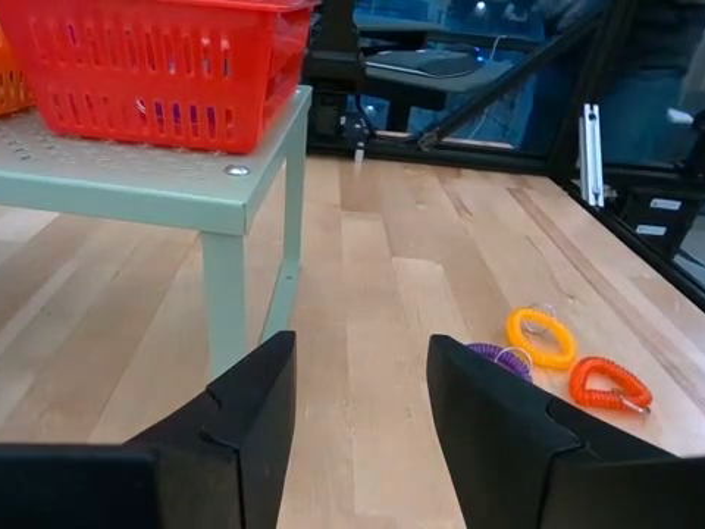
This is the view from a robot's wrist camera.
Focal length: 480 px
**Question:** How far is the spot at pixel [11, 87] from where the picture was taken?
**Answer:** Roughly 210 millimeters from the viewpoint.

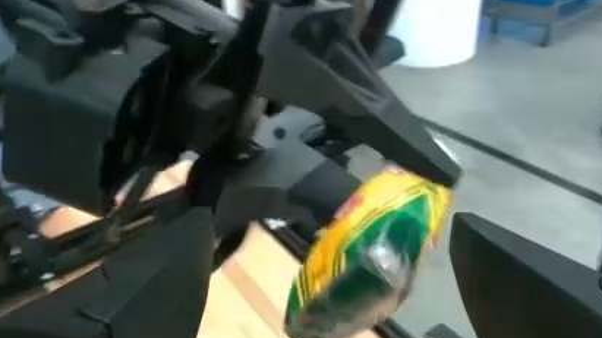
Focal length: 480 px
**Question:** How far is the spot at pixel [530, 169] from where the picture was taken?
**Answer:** Roughly 2581 millimeters from the viewpoint.

